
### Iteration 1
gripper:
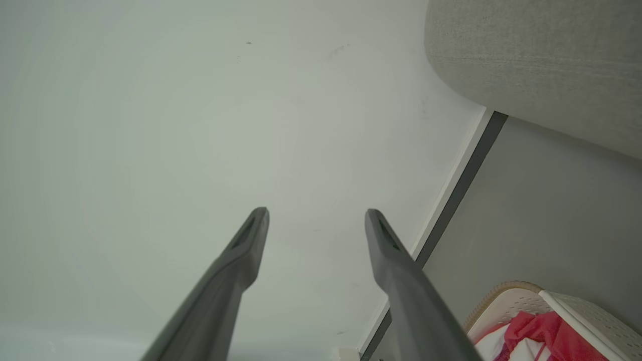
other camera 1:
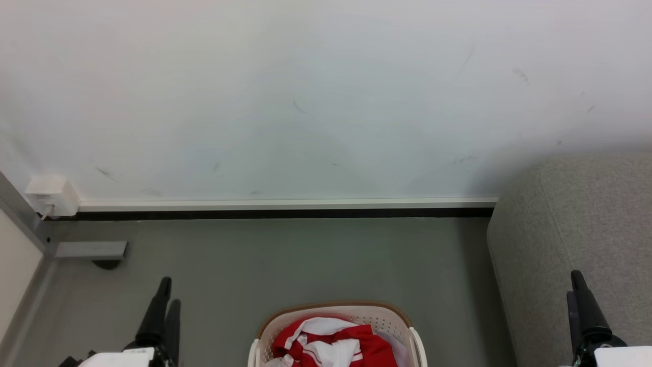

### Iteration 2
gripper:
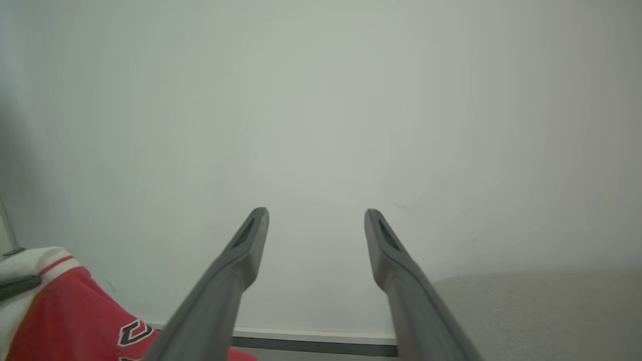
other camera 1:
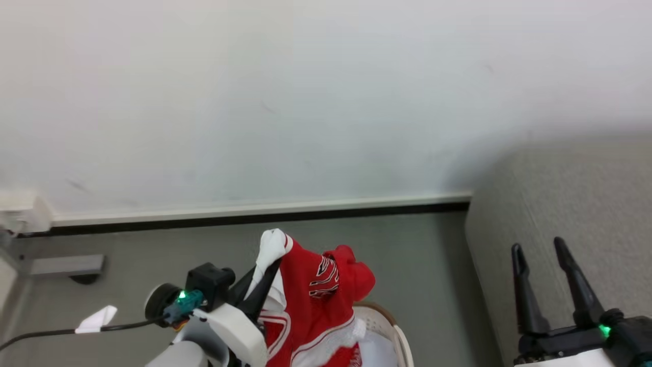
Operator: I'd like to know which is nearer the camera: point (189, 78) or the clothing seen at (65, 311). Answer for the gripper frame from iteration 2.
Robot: The clothing seen at (65, 311).
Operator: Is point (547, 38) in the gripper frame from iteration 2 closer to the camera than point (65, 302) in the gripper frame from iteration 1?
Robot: Yes.
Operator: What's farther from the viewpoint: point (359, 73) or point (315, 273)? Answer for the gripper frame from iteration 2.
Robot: Point (315, 273).
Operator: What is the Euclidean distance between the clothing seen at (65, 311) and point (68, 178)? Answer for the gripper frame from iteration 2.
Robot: 734 millimetres.
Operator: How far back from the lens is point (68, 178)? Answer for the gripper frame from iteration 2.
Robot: 712 millimetres.
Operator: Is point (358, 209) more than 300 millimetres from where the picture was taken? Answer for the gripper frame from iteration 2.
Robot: Yes.
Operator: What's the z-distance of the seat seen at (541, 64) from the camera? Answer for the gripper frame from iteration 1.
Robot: 181 millimetres.
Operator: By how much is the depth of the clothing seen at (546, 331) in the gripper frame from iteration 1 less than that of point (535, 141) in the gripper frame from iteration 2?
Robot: 152 millimetres.
